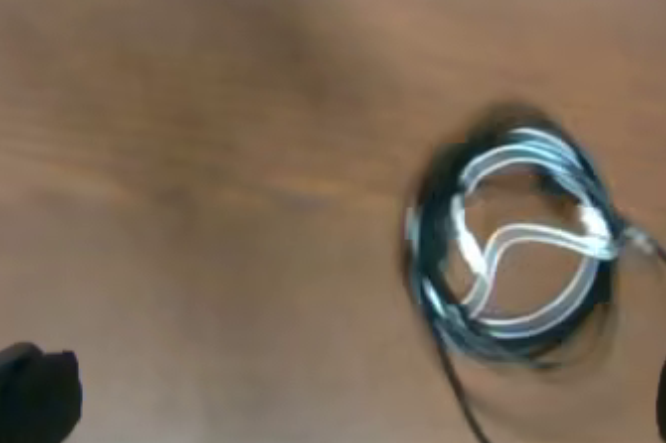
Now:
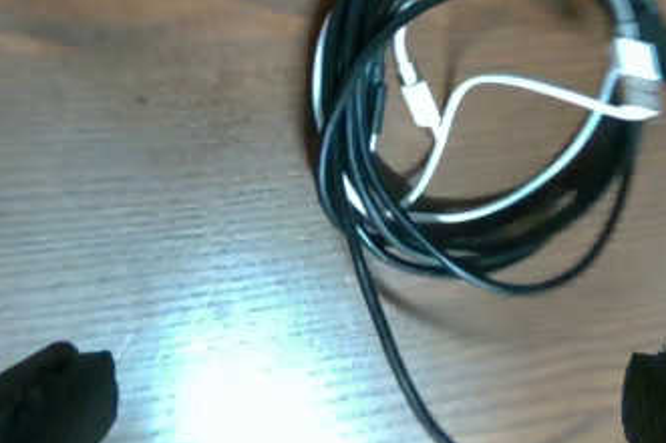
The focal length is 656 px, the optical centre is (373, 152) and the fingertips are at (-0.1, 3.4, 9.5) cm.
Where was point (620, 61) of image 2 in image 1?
[587, 226]
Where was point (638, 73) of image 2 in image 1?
[598, 232]
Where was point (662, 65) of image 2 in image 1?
[610, 224]
